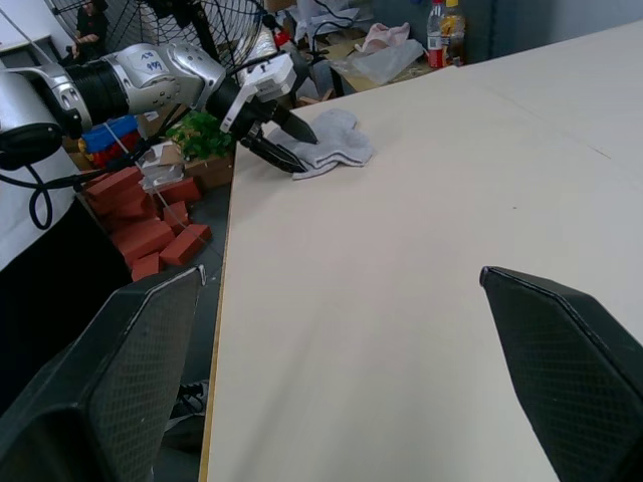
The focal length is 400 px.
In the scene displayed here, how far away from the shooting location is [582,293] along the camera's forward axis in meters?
0.07

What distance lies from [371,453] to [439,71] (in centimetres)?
65.6

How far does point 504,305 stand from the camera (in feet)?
0.31

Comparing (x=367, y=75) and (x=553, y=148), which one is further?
(x=367, y=75)

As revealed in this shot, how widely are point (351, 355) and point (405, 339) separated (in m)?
0.04

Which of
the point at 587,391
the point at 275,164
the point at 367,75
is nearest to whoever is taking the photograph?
the point at 587,391

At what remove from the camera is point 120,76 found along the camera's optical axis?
38.7 cm

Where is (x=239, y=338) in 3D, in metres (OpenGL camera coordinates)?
(-0.065, -0.079, -0.308)

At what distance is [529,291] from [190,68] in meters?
0.43

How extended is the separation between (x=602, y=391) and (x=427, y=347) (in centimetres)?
19.8

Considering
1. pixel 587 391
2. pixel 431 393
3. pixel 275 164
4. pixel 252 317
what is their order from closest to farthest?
1. pixel 587 391
2. pixel 431 393
3. pixel 252 317
4. pixel 275 164

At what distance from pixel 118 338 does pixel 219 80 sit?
0.43 m

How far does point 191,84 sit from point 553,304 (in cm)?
43.9

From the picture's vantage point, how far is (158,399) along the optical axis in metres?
0.07

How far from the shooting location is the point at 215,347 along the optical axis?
12.28 inches

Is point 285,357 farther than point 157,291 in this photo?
Yes

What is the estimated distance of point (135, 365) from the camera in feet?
0.21

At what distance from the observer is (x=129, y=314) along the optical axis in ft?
0.22

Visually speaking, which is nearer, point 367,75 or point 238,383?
point 238,383

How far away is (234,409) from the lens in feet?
0.84

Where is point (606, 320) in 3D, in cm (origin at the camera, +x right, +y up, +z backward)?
(5.0, -1.5, -6.8)

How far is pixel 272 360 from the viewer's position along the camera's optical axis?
28.1cm

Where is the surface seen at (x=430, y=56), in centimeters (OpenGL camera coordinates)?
(28.6, 47.7, -102.4)
